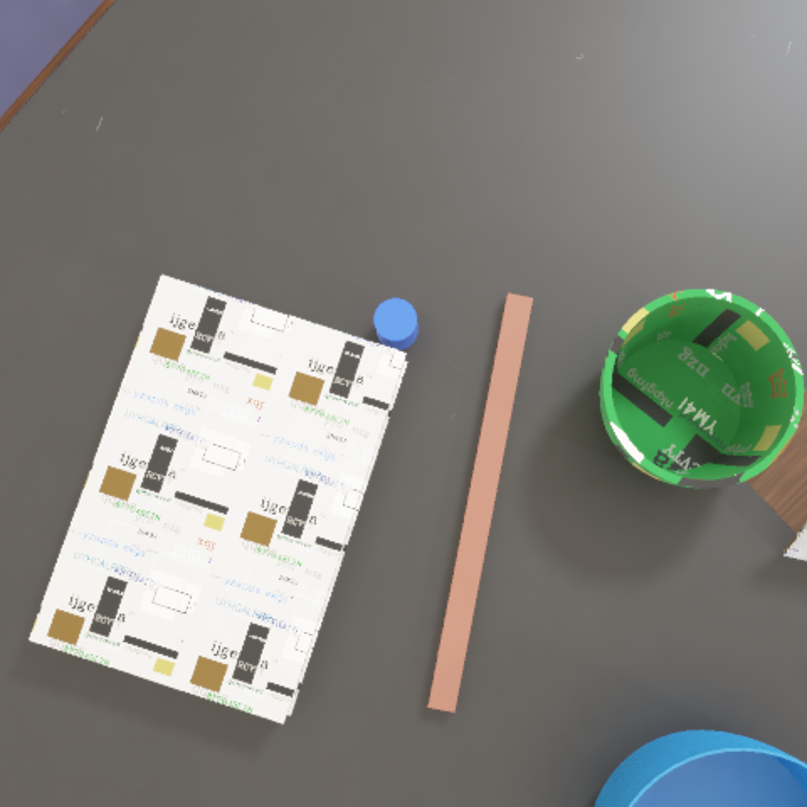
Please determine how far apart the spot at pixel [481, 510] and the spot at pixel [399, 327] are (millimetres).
122mm.
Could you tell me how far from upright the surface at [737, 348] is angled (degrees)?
10 degrees.
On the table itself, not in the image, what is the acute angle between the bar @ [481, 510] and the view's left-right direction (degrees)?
79 degrees.
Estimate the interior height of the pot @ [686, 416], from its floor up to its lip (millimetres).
76mm.
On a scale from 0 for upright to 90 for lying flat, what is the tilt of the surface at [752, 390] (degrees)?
11 degrees.
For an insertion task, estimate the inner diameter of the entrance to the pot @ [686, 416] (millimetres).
103mm.
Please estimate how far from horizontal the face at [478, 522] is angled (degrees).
0 degrees.
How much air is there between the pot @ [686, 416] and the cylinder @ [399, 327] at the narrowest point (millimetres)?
114mm.
